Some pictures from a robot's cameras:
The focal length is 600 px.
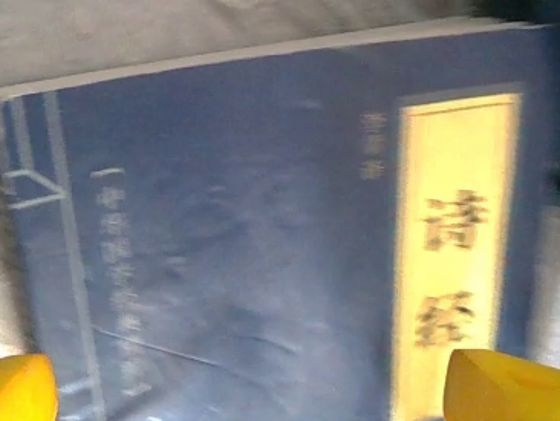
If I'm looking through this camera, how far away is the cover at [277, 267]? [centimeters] 13.2 cm
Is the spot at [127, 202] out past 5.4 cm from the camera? yes
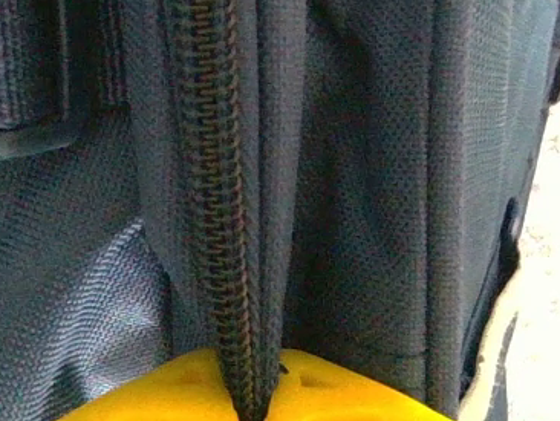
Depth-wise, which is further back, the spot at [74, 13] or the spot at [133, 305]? the spot at [133, 305]
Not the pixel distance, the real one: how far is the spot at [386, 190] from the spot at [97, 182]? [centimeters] 4.2 cm
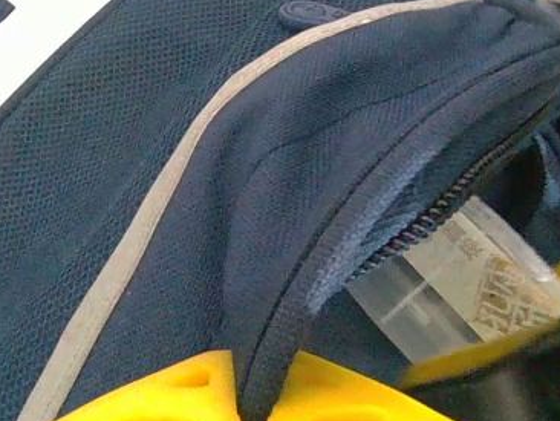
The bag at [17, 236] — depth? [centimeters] 16.7 cm
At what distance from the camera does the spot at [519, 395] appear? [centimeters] 10.6 cm
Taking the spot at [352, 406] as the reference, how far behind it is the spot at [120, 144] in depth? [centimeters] 9.8 cm
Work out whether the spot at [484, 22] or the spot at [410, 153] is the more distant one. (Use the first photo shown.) the spot at [484, 22]
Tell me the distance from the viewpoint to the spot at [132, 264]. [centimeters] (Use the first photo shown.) 11.3 cm
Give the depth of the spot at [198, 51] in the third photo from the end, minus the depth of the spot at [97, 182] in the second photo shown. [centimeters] 3.4 cm
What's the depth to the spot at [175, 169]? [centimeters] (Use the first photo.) 11.2 cm
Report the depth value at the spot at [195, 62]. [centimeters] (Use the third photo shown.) 17.6 cm
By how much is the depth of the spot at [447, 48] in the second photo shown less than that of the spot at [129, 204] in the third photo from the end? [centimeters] 2.9 cm
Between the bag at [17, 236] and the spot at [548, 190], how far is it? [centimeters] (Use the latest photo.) 16.7 cm
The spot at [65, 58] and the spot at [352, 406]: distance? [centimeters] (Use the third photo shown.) 14.9 cm
